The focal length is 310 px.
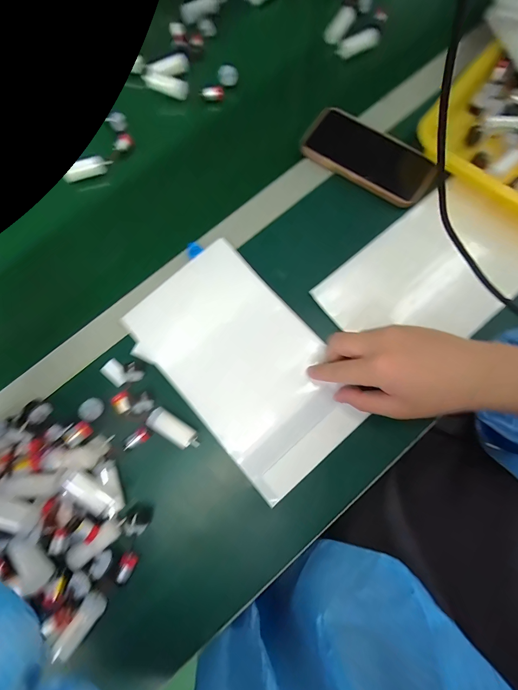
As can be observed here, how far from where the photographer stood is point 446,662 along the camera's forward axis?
0.490 feet

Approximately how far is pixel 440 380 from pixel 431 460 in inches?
4.61

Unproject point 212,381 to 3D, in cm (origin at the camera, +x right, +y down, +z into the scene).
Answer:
(-6.0, 4.6, 40.1)

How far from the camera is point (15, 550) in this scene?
0.281m

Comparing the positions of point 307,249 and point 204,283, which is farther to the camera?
point 307,249

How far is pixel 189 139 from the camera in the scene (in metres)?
0.491

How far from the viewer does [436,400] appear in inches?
10.45

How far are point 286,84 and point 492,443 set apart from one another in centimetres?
108.8

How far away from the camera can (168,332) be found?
1.308 ft

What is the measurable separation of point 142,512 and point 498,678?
10.97 inches

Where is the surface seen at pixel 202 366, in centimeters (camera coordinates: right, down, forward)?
(-7.3, 2.8, 40.1)

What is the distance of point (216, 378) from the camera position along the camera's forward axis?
40.1 centimetres

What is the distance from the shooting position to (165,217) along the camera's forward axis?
0.578m

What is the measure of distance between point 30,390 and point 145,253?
14.09 inches

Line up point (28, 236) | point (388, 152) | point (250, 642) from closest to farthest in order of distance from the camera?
point (250, 642) → point (388, 152) → point (28, 236)

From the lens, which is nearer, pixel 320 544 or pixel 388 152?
pixel 320 544

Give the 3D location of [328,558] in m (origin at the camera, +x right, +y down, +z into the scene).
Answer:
(0.060, 0.186, 0.279)

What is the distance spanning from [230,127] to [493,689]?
1.962ft

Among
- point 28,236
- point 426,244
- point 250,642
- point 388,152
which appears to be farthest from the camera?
point 28,236

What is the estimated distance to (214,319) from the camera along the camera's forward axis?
395mm

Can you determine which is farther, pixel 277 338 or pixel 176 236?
pixel 176 236

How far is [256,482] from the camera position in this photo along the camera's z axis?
1.062 feet

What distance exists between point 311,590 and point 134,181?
619 millimetres
